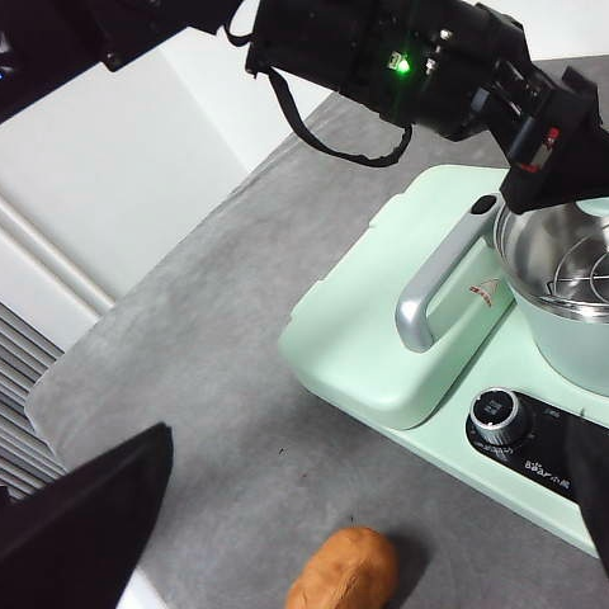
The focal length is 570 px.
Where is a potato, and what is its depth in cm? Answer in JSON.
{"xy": [344, 569], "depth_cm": 37.5}
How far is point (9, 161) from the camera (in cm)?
133.6
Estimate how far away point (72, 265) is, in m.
1.491
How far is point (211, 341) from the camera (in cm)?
71.0
